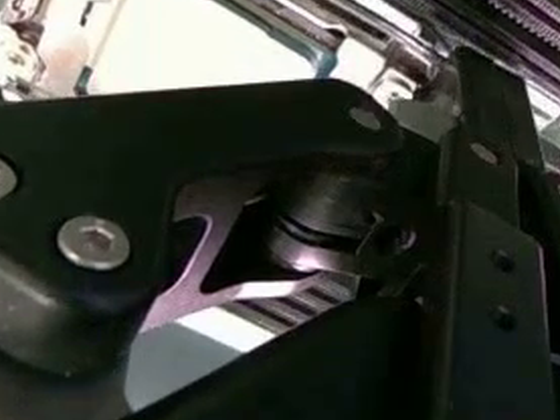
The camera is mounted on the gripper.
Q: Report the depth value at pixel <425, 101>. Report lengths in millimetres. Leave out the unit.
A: 147
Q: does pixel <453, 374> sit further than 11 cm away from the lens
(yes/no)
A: No
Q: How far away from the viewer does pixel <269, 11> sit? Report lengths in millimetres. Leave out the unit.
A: 157
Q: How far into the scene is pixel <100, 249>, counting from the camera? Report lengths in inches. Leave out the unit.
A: 3.1
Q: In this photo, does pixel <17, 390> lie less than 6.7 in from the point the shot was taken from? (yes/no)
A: Yes
